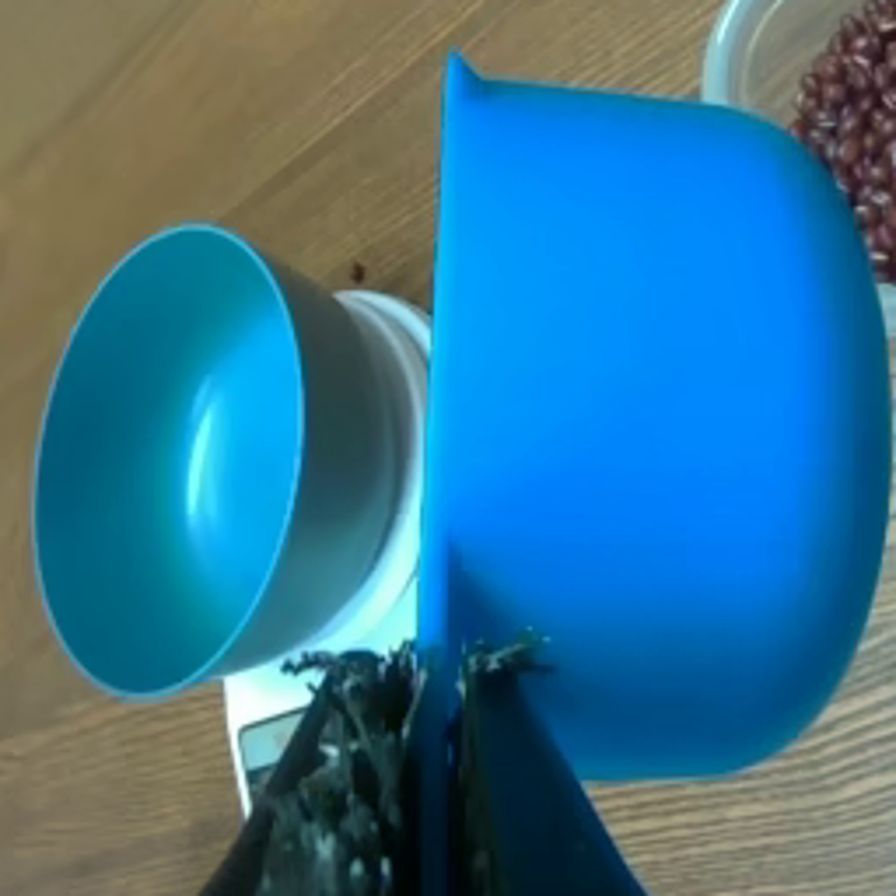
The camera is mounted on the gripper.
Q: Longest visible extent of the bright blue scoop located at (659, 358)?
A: About 6.7 cm.
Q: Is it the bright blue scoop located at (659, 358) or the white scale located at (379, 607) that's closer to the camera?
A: The bright blue scoop.
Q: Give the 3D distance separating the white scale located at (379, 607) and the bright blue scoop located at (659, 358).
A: About 32.3 cm.
